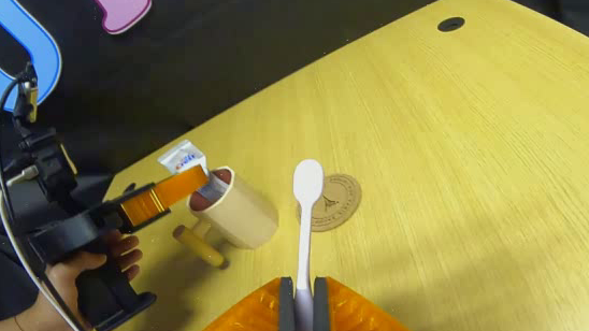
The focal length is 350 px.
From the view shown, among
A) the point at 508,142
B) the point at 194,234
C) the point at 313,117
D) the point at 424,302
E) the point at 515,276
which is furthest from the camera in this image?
the point at 313,117

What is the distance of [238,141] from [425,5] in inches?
21.31

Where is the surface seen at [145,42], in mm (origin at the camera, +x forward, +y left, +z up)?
(625, 310, 283)

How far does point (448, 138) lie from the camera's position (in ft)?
1.29

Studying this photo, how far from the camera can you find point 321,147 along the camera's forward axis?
52.6 centimetres

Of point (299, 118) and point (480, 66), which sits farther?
point (299, 118)

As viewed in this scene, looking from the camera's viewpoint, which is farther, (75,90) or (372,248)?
(75,90)

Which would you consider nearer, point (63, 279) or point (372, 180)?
point (63, 279)

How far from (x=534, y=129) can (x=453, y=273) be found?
0.20m

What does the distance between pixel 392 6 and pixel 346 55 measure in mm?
167

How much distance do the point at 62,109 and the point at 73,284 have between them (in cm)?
62.9

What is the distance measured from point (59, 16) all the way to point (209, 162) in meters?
0.48

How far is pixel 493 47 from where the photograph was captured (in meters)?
0.44

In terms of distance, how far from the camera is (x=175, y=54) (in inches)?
26.27

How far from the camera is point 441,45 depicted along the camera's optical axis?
1.723 feet

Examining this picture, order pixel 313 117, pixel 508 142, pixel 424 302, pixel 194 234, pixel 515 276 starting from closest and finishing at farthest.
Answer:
pixel 515 276, pixel 424 302, pixel 508 142, pixel 194 234, pixel 313 117

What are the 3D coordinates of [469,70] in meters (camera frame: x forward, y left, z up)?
(0.447, -0.261, 0.154)

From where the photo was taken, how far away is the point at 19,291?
63.0cm

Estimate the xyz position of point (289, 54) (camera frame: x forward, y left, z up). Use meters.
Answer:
(0.724, 0.010, 0.277)

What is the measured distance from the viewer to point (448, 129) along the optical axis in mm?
402

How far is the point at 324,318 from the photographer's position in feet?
0.37

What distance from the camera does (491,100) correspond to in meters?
0.39

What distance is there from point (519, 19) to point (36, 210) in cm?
139.2
